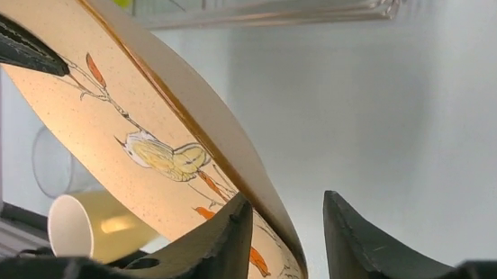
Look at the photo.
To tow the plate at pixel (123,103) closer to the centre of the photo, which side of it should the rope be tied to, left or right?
right

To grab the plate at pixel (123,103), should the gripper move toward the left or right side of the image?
left

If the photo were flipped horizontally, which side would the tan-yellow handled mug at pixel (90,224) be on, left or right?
right

